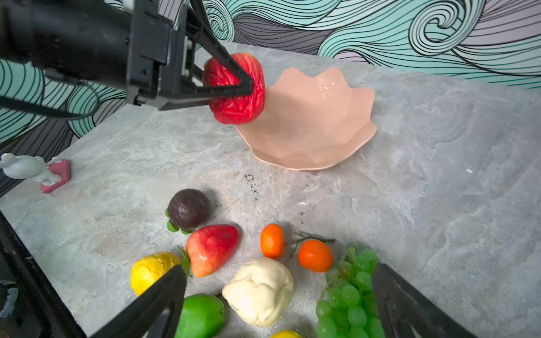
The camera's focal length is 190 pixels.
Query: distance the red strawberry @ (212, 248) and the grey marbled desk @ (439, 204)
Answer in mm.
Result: Estimated: 330 mm.
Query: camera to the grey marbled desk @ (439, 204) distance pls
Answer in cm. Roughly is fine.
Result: Looks like 28 cm.
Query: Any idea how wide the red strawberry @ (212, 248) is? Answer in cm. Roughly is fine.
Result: 7 cm, roughly.
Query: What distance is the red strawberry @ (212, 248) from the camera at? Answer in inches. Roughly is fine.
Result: That's 10 in.
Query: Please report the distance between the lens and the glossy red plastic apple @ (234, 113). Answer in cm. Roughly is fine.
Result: Around 20 cm.
